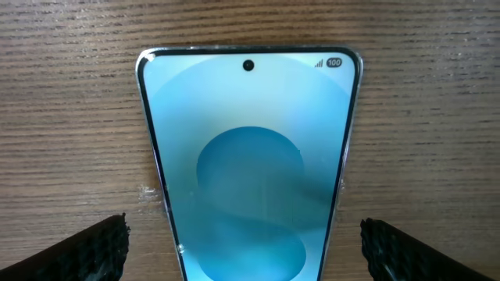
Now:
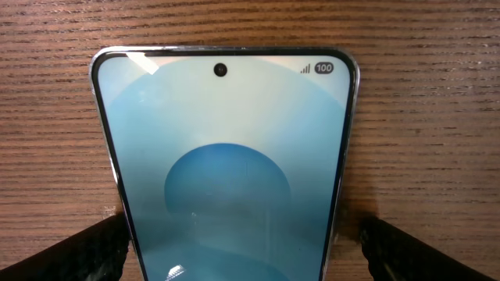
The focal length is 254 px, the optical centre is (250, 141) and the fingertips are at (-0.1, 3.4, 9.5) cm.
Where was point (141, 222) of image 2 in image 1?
[176, 197]
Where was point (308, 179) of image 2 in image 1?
[319, 155]
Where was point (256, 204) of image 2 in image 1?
[274, 177]
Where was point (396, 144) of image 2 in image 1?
[390, 123]
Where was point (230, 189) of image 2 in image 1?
[253, 165]
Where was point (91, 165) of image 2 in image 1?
[129, 148]
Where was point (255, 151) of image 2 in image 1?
[275, 132]
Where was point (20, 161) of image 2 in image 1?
[67, 147]
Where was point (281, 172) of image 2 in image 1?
[296, 149]
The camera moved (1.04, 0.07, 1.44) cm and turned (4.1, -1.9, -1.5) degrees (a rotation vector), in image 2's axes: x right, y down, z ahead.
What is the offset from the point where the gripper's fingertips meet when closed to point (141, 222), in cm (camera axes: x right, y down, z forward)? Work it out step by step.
In image 1: (176, 197)
Lens distortion: small
With the camera's turn undone = (176, 197) rotated by (-4.1, 1.9, 1.5) degrees = (182, 214)
Shift in x = 182 - 141 = 41 px
Pixels from centre = 182 - 250 = -68 px
Depth = (focal length · move right - pixels from centre · move ahead) / shift = (254 · 1.04 - (-68) · 1.44) / 41 = (264.16 - (-97.92)) / 41 = 362.08 / 41 = 8.8 cm
Right of the camera = (x - centre x) · depth / focal length = (141 - 250) · 8.8 / 254 = -3.8 cm
Down from the camera = (y - centre y) · depth / focal length = (222 - 141) · 8.8 / 254 = 2.8 cm
Offset = (right, down, depth) - fingertips = (-3.8, 2.8, 8.8) - (-0.1, 3.4, 9.5) = (-3.7, -0.6, -0.7) cm
If I closed now, would that point be between the fingertips? maybe
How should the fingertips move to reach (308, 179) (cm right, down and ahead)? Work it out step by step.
In image 1: (319, 155)
Lens distortion: small
With the camera's turn undone = (319, 155) rotated by (-4.1, 1.9, 1.5) degrees = (328, 176)
Shift in x = 328 - 308 = 20 px
Pixels from centre = 328 - 250 = 78 px
Depth = (focal length · move right - pixels from centre · move ahead) / shift = (254 · 1.04 - 78 · 1.44) / 20 = (264.16 - 112.32) / 20 = 151.84 / 20 = 7.6 cm
Right of the camera = (x - centre x) · depth / focal length = (308 - 250) · 7.6 / 254 = 1.7 cm
Down from the camera = (y - centre y) · depth / focal length = (179 - 141) · 7.6 / 254 = 1.1 cm
Offset = (right, down, depth) - fingertips = (1.7, 1.1, 7.6) - (-0.1, 3.4, 9.5) = (1.8, -2.3, -1.9) cm
If I closed now, would that point be between the fingertips? no
